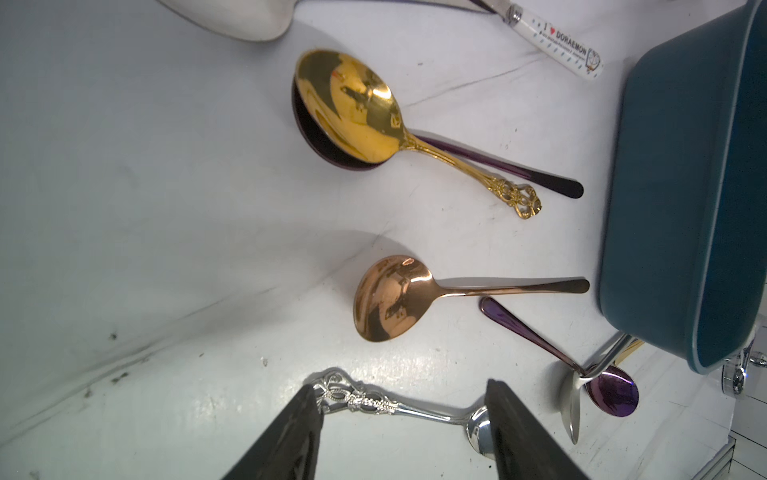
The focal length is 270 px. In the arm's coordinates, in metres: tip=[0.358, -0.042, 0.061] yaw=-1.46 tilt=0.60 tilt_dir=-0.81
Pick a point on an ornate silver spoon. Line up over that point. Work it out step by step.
Ornate silver spoon: pixel (372, 404)
Going straight down, the gripper lands at: (351, 336)
Offset right in the image ≈ 0.011 m
Offset up in the image ≈ -0.038 m
Image right, in the arm's axes = (cos(yaw), sin(yaw)) = (cos(-1.46), sin(-1.46)) = (0.111, -0.994)
Image up, in the arm's axes = (-sin(yaw), cos(yaw)) = (0.994, 0.111)
Move = offset right * image right + offset up * image up = 0.011 * (0.111, -0.994) + (-0.038) * (0.994, 0.111) = (-0.037, -0.015) m
New position = tip + move = (0.358, -0.042) + (-0.037, -0.015) = (0.321, -0.057) m
Length of the move = sqrt((-0.037)^2 + (-0.015)^2) = 0.040 m
Lined up before the move (within 0.02 m)? 0.040 >= 0.02, so no
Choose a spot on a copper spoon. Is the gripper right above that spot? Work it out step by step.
Copper spoon: pixel (394, 296)
Going straight down, the gripper lands at: (351, 336)
Offset right in the image ≈ 0.017 m
Offset up in the image ≈ 0.020 m
Image right, in the arm's axes = (cos(yaw), sin(yaw)) = (cos(-1.46), sin(-1.46)) = (0.111, -0.994)
Image up, in the arm's axes = (-sin(yaw), cos(yaw)) = (0.994, 0.111)
Move = offset right * image right + offset up * image up = 0.017 * (0.111, -0.994) + 0.020 * (0.994, 0.111) = (0.022, -0.015) m
New position = tip + move = (0.358, -0.042) + (0.022, -0.015) = (0.380, -0.057) m
Length of the move = sqrt(0.022^2 + (-0.015)^2) = 0.027 m
Lined up (within 0.02 m)? 0.027 >= 0.02, so no
